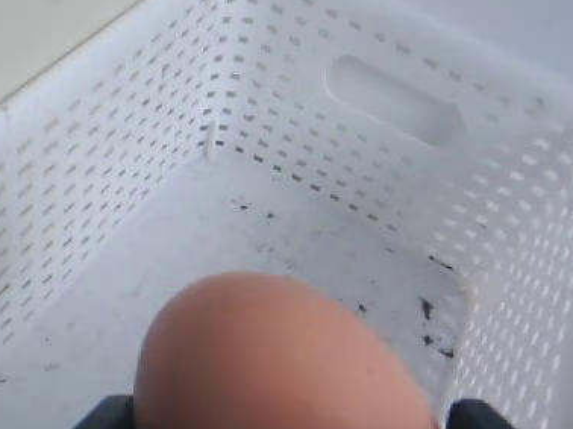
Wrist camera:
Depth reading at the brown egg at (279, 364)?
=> 9.9 centimetres
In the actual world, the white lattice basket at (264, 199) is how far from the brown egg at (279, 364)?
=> 19.5 centimetres
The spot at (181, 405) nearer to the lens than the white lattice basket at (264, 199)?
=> yes
